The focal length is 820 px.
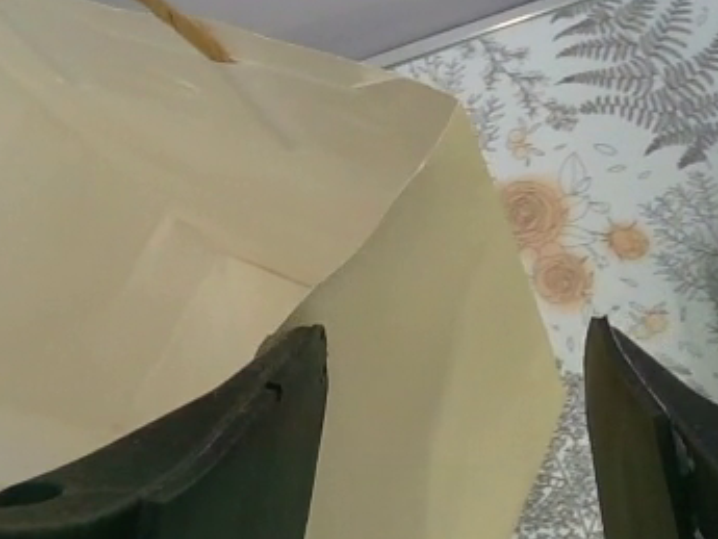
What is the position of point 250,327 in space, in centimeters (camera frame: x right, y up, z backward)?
(-5.3, -2.9, -42.2)

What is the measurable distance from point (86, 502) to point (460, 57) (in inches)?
17.15

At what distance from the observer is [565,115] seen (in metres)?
0.444

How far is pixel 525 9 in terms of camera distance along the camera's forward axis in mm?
494

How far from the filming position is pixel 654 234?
0.406 m

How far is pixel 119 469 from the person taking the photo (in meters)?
0.087

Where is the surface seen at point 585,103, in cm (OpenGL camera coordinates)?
(12.7, 9.3, -44.3)

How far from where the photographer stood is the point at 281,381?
0.381 feet

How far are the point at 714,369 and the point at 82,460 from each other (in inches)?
13.63

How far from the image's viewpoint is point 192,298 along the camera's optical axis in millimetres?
429

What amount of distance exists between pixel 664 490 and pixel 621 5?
43.0 centimetres

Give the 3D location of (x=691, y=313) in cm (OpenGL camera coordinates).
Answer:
(16.3, -2.2, -38.6)

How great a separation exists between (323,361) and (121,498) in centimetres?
7.1

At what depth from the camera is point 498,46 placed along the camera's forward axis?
473 mm

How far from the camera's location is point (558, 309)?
0.407 m

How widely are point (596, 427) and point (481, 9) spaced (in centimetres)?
43.3

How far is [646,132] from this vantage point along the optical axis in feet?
1.399
